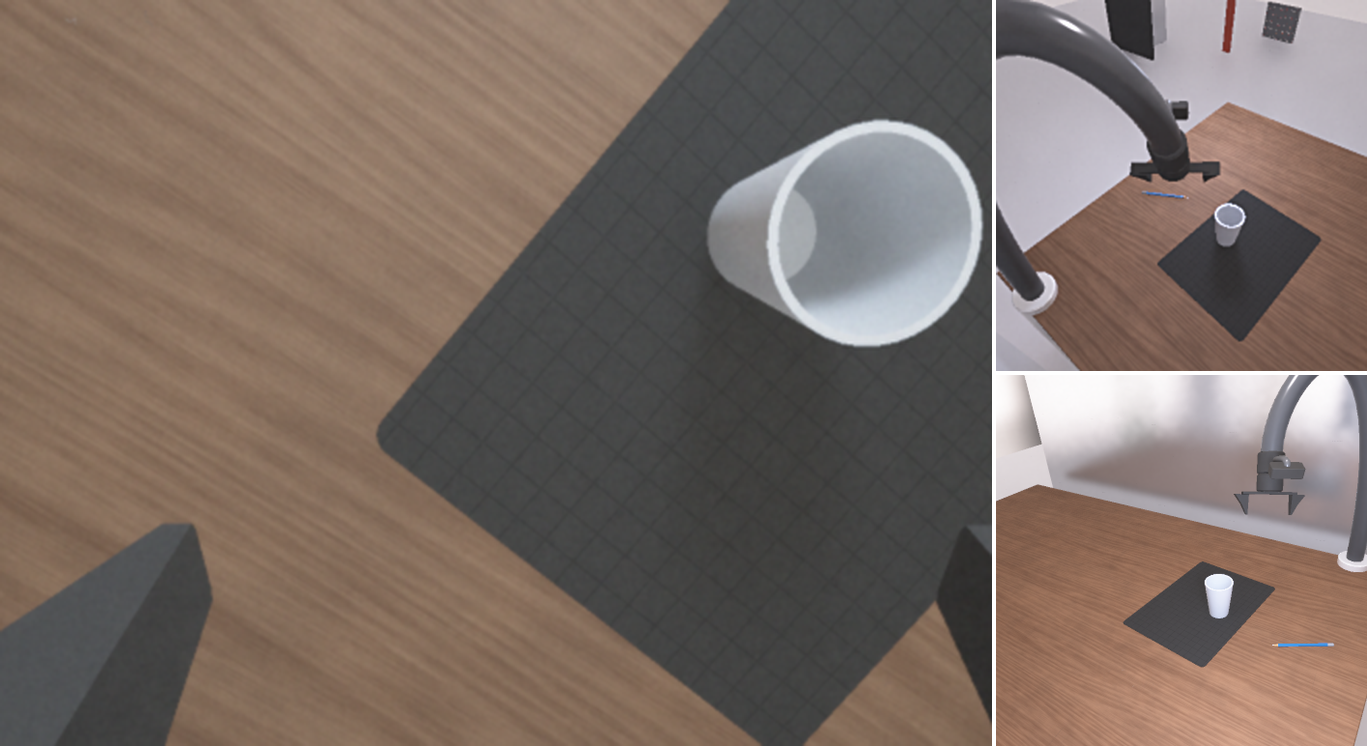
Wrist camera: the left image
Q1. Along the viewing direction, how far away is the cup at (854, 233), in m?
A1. Close to 0.321m.

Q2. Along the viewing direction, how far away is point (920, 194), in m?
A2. Close to 0.278m.

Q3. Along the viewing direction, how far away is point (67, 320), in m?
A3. Close to 0.341m.

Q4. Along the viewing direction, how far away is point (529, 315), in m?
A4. Close to 0.351m.

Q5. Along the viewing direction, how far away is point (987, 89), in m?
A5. Close to 0.346m.

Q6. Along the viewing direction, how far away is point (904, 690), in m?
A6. Close to 0.392m.

